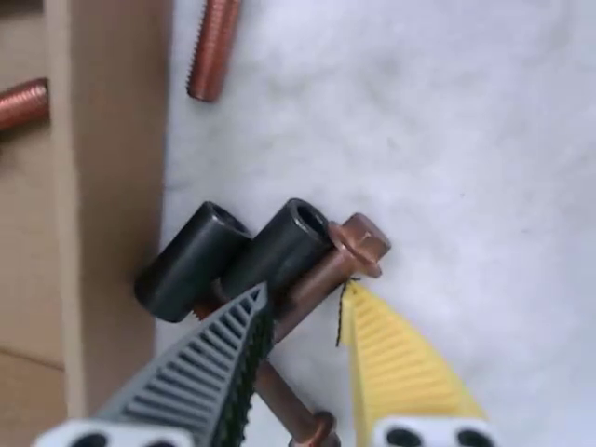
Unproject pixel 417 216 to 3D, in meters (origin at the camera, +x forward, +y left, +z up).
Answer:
(0.131, -0.037, 0.003)

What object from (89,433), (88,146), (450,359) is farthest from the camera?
(450,359)

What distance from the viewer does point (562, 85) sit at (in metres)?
0.11

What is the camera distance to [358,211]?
0.438ft

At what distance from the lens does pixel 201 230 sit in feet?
0.42

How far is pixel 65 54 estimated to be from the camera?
0.09 meters

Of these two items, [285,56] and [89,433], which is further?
[285,56]

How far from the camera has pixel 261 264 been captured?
0.13 metres

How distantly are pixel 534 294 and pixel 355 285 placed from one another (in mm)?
56

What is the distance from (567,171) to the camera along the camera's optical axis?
0.12 metres

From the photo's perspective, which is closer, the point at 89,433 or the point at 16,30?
the point at 89,433

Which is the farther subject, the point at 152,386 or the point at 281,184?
the point at 281,184

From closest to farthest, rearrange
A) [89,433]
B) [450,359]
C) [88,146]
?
1. [89,433]
2. [88,146]
3. [450,359]

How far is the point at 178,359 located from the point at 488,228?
96mm

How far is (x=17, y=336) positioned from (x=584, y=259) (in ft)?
0.68

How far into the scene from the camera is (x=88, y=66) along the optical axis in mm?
98

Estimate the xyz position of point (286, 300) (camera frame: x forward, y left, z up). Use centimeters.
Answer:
(13.5, 0.4, -2.4)

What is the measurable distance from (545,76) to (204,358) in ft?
0.38

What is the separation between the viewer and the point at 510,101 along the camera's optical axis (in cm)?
11.7

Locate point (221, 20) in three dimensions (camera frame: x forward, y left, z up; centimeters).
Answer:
(11.8, 2.1, 5.7)

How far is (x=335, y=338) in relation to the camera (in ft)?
0.48

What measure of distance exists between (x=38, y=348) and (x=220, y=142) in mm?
117

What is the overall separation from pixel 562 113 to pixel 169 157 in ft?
0.38
